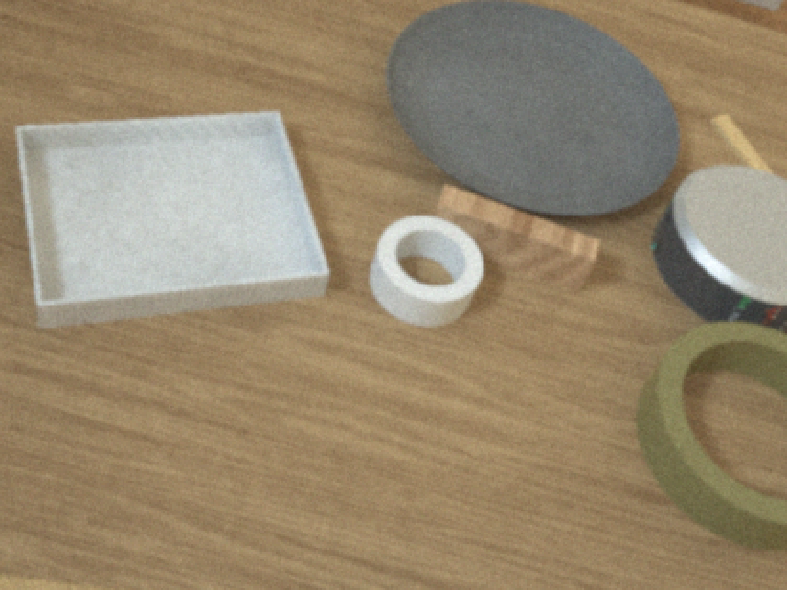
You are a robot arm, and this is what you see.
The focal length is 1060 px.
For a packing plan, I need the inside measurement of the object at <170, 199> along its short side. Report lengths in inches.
4 in.

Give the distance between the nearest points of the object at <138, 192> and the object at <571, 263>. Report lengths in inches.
2 in.

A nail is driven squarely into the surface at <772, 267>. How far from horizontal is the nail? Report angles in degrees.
90 degrees.

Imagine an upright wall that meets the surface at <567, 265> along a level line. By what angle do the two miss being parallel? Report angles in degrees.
0 degrees.

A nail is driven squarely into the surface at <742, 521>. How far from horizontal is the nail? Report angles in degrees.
1 degree.

